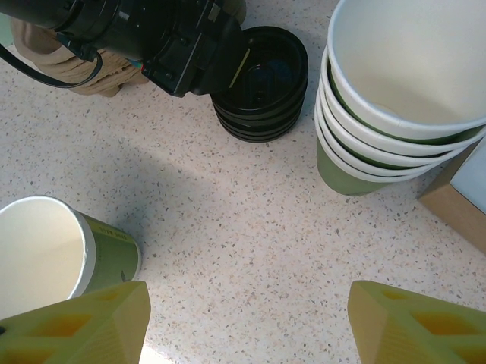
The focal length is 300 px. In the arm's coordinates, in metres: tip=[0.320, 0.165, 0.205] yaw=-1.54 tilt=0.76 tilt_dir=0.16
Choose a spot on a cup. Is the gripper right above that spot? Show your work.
Cup: at (61, 254)
Going straight down, the gripper lands at: (272, 282)
Error right in the image ≈ -0.188 m
Error up in the image ≈ 0.024 m
Image right, in the arm's axes = (cos(yaw), sin(yaw)) = (cos(-1.54), sin(-1.54)) = (0.031, -1.000)
Image up, in the arm's axes = (-sin(yaw), cos(yaw)) = (1.000, 0.031)
Move = error right * image right + error up * image up = -0.188 * (0.031, -1.000) + 0.024 * (1.000, 0.031) = (0.018, 0.189) m
Goal = tip + move = (0.320, 0.165) + (0.018, 0.189) = (0.338, 0.354) m
Distance to move = sqrt(0.018^2 + 0.189^2) = 0.190 m
Lined up (within 0.02 m)? 0.190 >= 0.02, so no
